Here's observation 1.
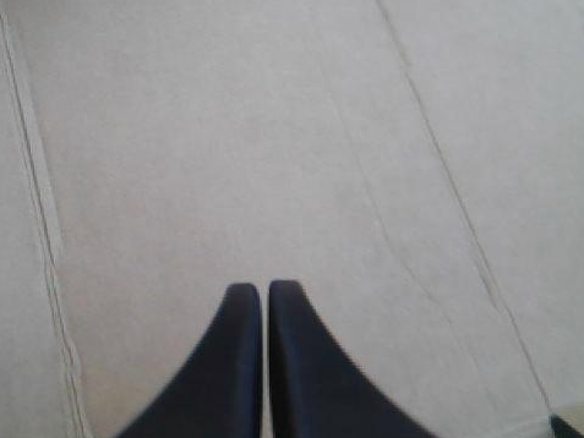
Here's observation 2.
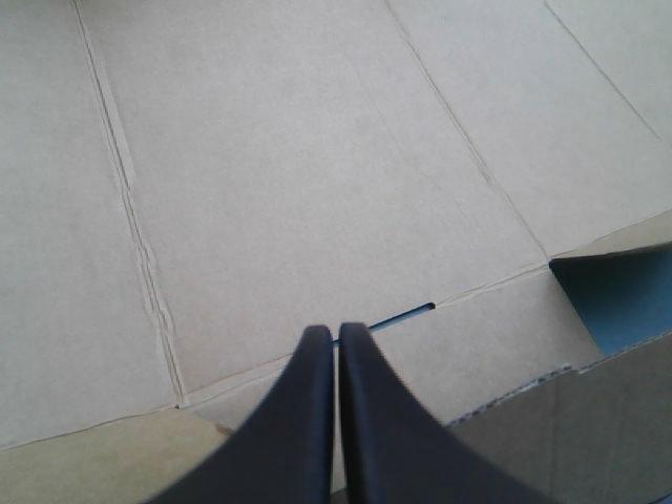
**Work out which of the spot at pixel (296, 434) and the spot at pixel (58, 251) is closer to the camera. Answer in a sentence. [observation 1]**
The spot at pixel (296, 434) and the spot at pixel (58, 251) differ in depth, and the closer of them is the spot at pixel (296, 434).

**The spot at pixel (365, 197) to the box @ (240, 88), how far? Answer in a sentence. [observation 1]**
The Euclidean distance from the spot at pixel (365, 197) to the box @ (240, 88) measures 0.078 m.

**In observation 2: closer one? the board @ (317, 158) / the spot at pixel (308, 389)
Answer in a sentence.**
Between the spot at pixel (308, 389) and the board @ (317, 158), the nearer to the camera turns out to be the spot at pixel (308, 389).

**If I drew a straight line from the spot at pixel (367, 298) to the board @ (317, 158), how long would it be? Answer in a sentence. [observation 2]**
The Euclidean distance from the spot at pixel (367, 298) to the board @ (317, 158) measures 0.083 m.

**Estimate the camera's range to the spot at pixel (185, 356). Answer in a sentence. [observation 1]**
As far as I can tell, the spot at pixel (185, 356) is 0.251 m from the camera.

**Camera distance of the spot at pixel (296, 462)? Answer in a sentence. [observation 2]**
The distance from the camera to the spot at pixel (296, 462) comes out to 0.067 m.

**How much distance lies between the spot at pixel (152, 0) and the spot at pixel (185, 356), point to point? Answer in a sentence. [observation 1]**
The spot at pixel (152, 0) and the spot at pixel (185, 356) sit about 0.169 m from each other.

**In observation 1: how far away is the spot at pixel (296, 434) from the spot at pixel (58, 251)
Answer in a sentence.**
The distance of the spot at pixel (58, 251) from the spot at pixel (296, 434) is about 0.208 m.

